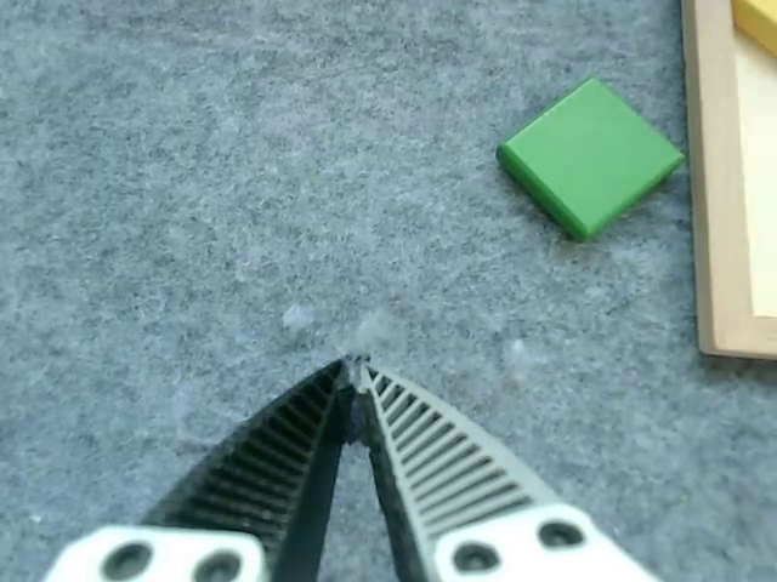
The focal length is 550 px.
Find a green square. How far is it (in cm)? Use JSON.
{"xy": [589, 155], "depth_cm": 14.7}
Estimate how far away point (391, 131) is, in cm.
16.4
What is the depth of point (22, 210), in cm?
17.1
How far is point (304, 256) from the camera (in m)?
0.158
